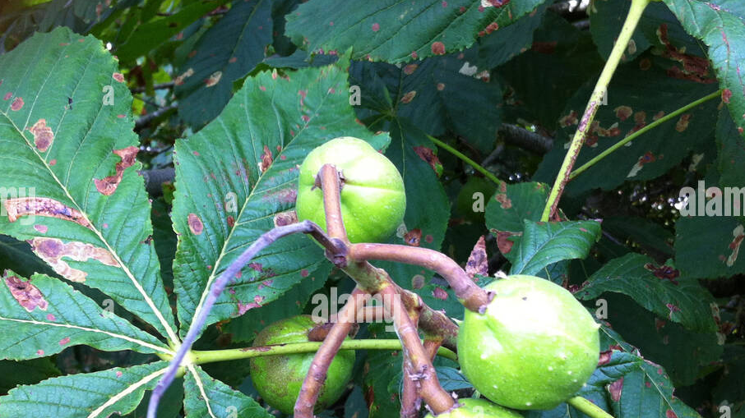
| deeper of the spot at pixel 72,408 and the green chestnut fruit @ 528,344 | spot at pixel 72,408 |
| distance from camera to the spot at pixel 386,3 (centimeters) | 37.3 |
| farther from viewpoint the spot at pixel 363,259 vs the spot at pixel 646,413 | spot at pixel 646,413 |
